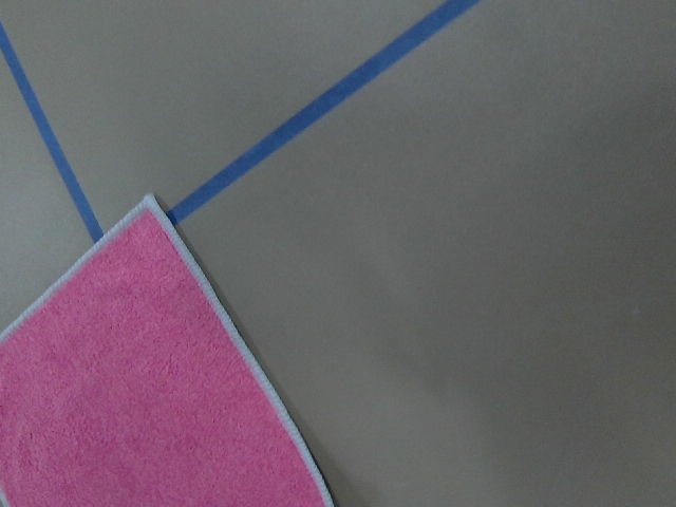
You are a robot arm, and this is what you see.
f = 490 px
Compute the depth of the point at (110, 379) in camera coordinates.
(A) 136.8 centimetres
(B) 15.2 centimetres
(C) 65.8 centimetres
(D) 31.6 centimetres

(D) 31.6 centimetres

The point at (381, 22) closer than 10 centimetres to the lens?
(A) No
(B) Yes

(A) No

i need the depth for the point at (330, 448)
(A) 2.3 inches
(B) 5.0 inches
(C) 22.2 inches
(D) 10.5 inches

(D) 10.5 inches

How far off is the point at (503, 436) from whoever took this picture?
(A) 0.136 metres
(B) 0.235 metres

(B) 0.235 metres

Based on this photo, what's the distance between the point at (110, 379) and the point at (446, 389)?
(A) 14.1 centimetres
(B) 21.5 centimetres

(B) 21.5 centimetres

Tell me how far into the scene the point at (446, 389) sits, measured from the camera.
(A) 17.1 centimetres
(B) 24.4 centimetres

(B) 24.4 centimetres

